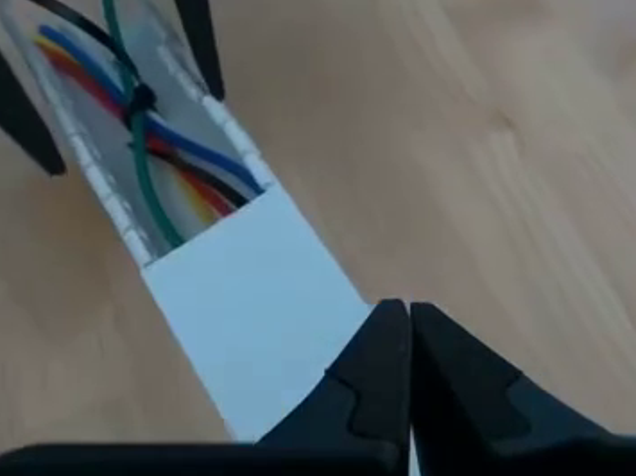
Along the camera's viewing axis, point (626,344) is 0.21 m out.
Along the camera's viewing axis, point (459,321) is 0.22 m out.
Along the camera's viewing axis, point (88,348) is 0.23 m out.
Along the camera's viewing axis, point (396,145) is 0.24 m out.
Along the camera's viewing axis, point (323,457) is 0.04 m out.
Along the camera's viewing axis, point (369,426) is 0.06 m out.
